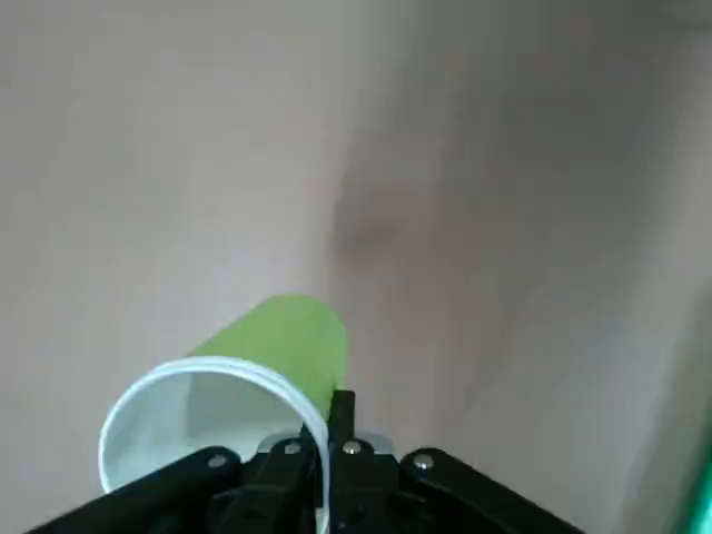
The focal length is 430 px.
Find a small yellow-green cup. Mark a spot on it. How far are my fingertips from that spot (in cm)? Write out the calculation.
Where the fingertips would meet: pixel (335, 413), depth ≈ 15.6 cm
Small yellow-green cup: pixel (263, 378), depth ≈ 11.8 cm
Forward = object depth − fingertip depth = 11.8 − 15.6 = -3.8 cm
Right of the fingertips ≈ -1.8 cm
Down from the fingertips ≈ -2.2 cm
Total distance = √(forward² + right² + down²) = √((-3.8)² + (-1.8)² + (-2.2)²) = 4.7 cm
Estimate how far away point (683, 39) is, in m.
0.296
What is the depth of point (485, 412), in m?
0.342
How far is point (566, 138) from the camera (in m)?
0.308
